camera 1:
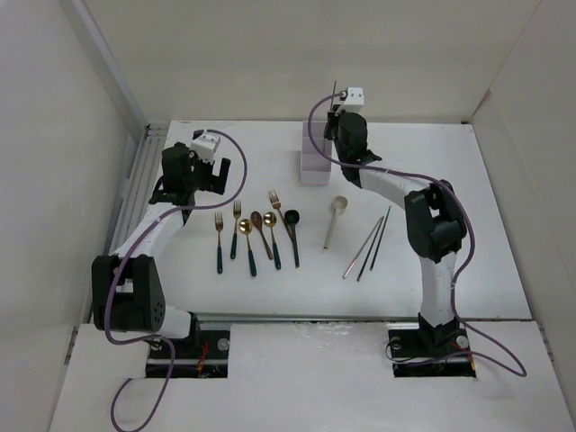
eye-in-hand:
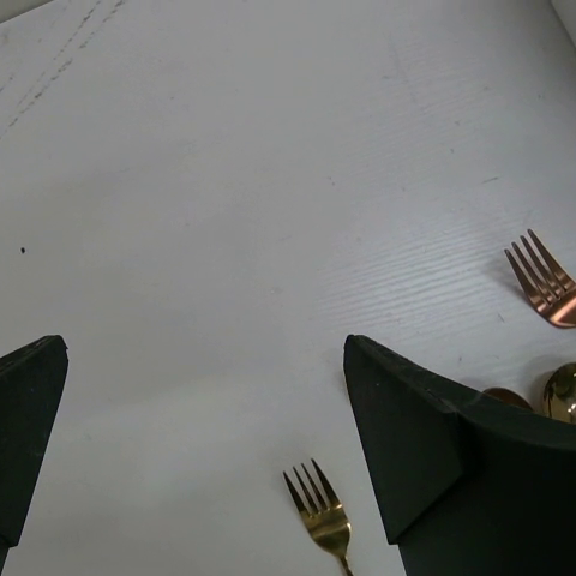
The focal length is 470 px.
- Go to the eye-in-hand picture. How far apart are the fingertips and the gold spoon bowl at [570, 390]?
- Approximately 21.6 cm
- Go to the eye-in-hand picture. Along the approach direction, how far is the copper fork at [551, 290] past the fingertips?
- Approximately 8.8 cm
